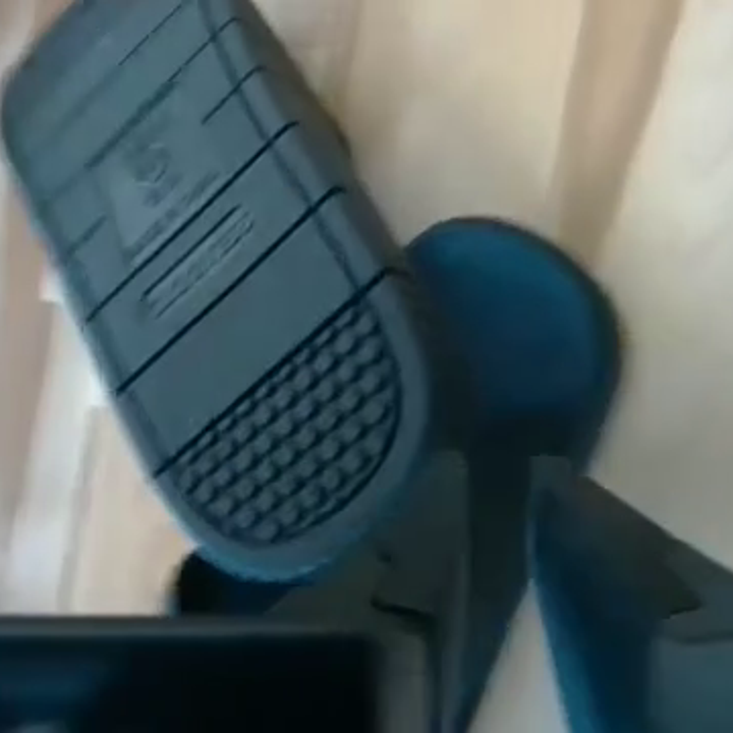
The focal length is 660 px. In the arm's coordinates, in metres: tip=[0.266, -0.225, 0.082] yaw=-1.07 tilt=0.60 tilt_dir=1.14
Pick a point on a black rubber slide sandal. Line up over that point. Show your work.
Black rubber slide sandal: pixel (227, 255)
Spot straight below the gripper: (604, 471)
Error right in the picture ≈ -0.084 m
Error up in the picture ≈ 0.057 m
Picture right, in the arm's axes = (cos(yaw), sin(yaw)) = (cos(-1.07), sin(-1.07)) = (0.480, -0.877)
Picture up, in the arm's axes = (-sin(yaw), cos(yaw)) = (0.877, 0.480)
Move = error right · picture right + error up · picture up = -0.084 · (0.480, -0.877) + 0.057 · (0.877, 0.480) = (0.010, 0.101) m
Target = tip + move = (0.266, -0.225) + (0.010, 0.101) = (0.276, -0.124) m
Distance to move = √(0.010² + 0.101²) = 0.101 m
Lined up to begin with (within 0.02 m)? 0.101 ≥ 0.02, so no
